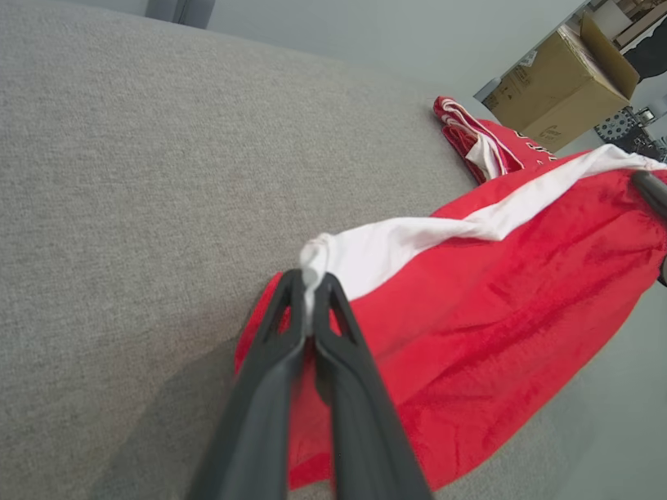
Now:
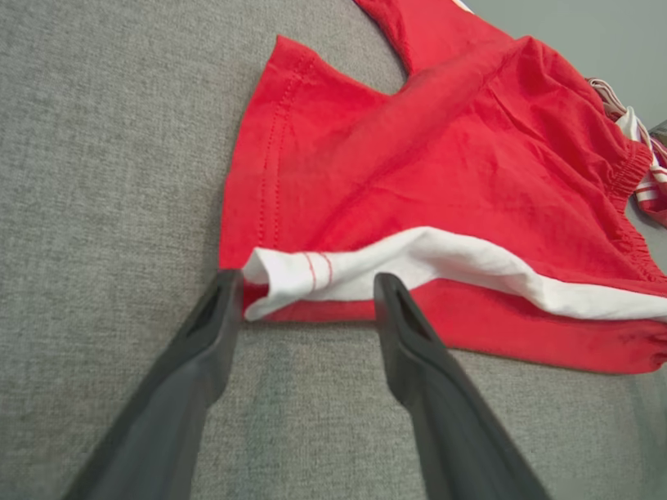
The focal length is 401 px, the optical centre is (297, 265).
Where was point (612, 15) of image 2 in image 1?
out of view
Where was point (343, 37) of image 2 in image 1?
[195, 239]
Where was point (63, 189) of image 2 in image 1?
out of view
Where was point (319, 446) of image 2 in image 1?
out of view
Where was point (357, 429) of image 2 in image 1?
out of view
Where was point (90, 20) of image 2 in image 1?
out of view
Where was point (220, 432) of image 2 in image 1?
out of view
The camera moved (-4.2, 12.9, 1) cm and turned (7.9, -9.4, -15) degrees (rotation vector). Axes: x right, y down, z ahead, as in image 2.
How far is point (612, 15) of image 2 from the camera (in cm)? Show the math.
In image 1: out of view, so can't triangulate
Depth ≈ 71.3 cm
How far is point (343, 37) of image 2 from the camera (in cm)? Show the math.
In image 1: (195, 239)
Lens distortion: small
Corrected for the turn = (195, 239) rotated by (-7.9, 9.4, 15) degrees = (265, 277)
Parallax in y = 277 - 37 = 240 px
Pixels from centre = 277 - 265 = 12 px
Depth = (focal length * move down - pixels from centre * move ahead) / parallax = (401 * 12.9 - 12 * 1) / 240 = (5172.9 - 12) / 240 = 5160.9 / 240 = 21.5 cm
